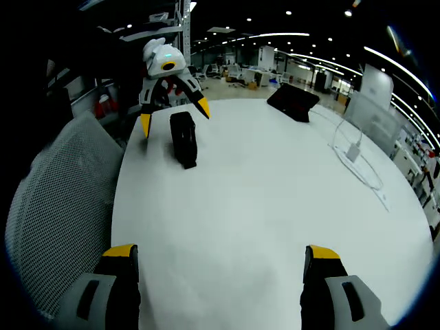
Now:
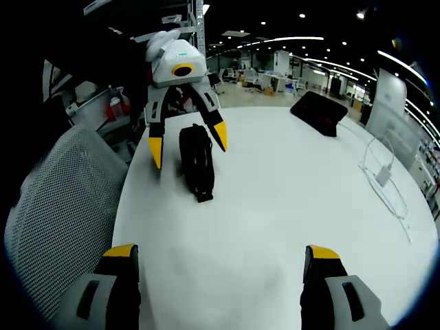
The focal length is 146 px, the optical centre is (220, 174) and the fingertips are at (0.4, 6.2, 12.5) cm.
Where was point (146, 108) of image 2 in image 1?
[140, 94]
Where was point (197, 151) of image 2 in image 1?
[185, 130]
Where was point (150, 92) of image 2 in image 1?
[145, 82]
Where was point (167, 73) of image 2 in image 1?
[158, 69]
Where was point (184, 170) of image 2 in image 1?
[173, 145]
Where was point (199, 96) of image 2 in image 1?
[183, 82]
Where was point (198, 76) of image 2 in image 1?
[180, 69]
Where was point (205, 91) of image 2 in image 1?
[187, 78]
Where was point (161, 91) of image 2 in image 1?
[152, 82]
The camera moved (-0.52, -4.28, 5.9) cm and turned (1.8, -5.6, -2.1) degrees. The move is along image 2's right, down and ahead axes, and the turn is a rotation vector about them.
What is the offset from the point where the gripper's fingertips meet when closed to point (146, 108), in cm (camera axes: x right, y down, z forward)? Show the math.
Match in image 1: (140, 94)
Lens distortion: too large to triangulate
Estimated depth ≈ 18.7 cm
Right of the camera ≈ -11.5 cm
Down from the camera ≈ -10.2 cm
Offset = (right, down, depth) - fingertips = (-11.5, -10.2, 18.7) - (0.4, 6.2, 12.5) = (-11.9, -16.4, 6.2) cm
Would closing now pinch that exact spot? no
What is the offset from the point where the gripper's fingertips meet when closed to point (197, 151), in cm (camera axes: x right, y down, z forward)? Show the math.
Match in image 1: (185, 130)
Lens distortion: too large to triangulate
Estimated depth ≈ 20.7 cm
Right of the camera = (x - centre x) * depth / focal length = (197 - 220) * 20.7 / 146 = -3.3 cm
Down from the camera = (y - centre y) * depth / focal length = (151 - 174) * 20.7 / 146 = -3.3 cm
Offset = (right, down, depth) - fingertips = (-3.3, -3.3, 20.7) - (0.4, 6.2, 12.5) = (-3.7, -9.5, 8.2) cm
Would closing now pinch that exact spot? no
